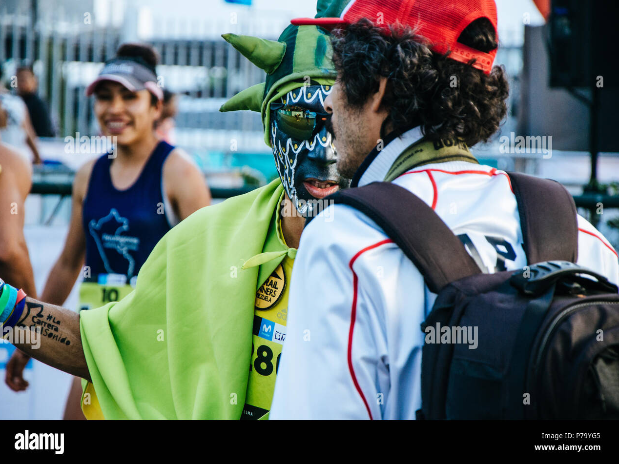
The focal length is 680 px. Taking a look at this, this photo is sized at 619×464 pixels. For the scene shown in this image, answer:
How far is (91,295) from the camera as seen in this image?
147 inches

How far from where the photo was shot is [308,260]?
1196 mm

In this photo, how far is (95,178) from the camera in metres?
3.89

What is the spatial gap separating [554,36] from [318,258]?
4523mm

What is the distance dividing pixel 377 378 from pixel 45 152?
307 inches

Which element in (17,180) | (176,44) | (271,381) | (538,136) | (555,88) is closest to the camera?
(271,381)

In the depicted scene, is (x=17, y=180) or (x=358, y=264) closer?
(x=358, y=264)

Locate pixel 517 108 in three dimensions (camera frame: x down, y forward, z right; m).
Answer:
(-1.51, 8.32, 2.54)

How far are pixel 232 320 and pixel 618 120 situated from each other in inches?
217

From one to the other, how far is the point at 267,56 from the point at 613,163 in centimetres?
623

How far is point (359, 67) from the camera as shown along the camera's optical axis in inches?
52.4

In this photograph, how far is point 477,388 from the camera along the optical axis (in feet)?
3.49

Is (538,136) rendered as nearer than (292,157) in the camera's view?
No

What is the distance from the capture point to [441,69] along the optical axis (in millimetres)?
1324

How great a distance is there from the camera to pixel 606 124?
6.31 m

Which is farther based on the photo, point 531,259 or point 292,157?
point 292,157

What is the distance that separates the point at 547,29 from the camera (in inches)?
207

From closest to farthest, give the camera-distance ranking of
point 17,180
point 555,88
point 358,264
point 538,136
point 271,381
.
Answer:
1. point 358,264
2. point 271,381
3. point 17,180
4. point 555,88
5. point 538,136

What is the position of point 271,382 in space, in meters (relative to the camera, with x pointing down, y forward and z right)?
(0.41, 1.88, -0.11)

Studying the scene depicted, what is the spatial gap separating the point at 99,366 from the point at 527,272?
1330mm

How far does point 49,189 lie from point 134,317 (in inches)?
102

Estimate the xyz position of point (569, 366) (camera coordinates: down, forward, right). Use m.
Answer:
(0.20, 1.02, 0.39)

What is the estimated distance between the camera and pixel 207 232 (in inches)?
81.5
